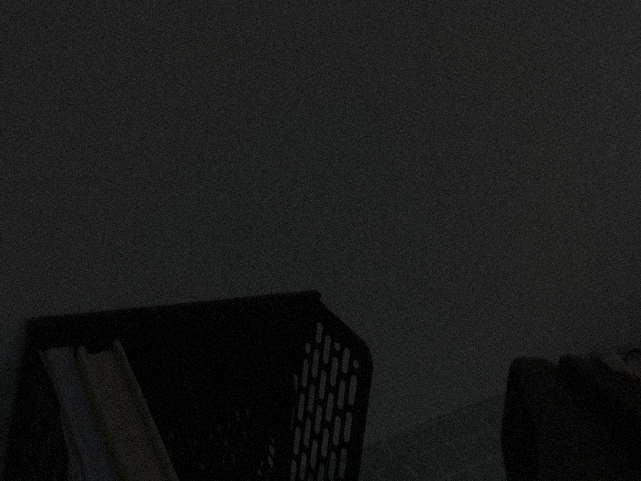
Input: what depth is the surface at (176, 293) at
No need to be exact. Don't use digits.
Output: Fifty-three centimetres
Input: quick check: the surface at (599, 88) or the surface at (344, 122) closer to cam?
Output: The surface at (344, 122)
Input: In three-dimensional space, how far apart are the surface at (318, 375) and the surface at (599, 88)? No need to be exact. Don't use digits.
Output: Forty-eight centimetres
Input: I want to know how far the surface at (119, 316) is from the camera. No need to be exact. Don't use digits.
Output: Forty-nine centimetres
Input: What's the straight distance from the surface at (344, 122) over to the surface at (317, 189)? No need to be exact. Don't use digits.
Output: Seven centimetres
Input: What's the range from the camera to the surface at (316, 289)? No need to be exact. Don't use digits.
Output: Sixty-three centimetres
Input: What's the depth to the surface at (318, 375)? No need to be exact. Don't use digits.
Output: Sixty-one centimetres
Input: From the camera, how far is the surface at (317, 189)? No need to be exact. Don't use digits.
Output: Fifty-seven centimetres
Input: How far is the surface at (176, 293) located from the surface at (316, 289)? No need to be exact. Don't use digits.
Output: Fifteen centimetres
